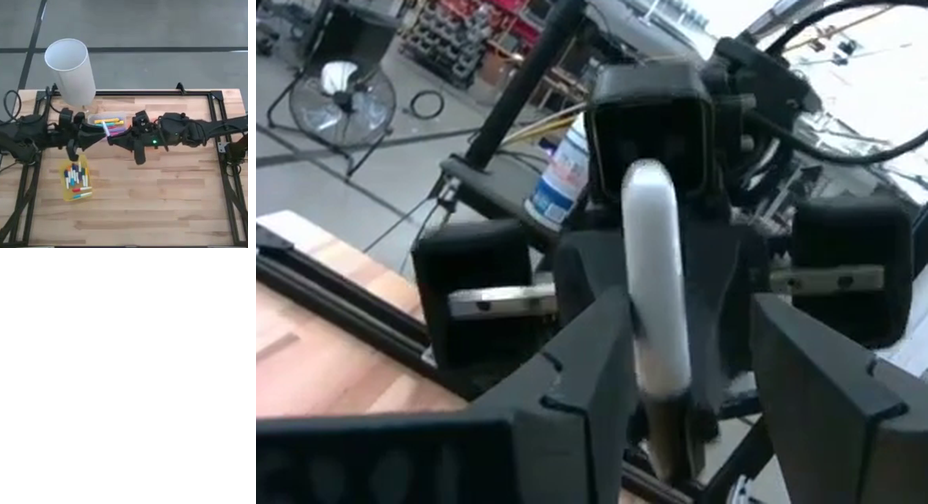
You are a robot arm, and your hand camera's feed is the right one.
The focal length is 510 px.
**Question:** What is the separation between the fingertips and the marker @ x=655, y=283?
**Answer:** Right now, the marker @ x=655, y=283 is 1.1 centimeters from the gripper tips.

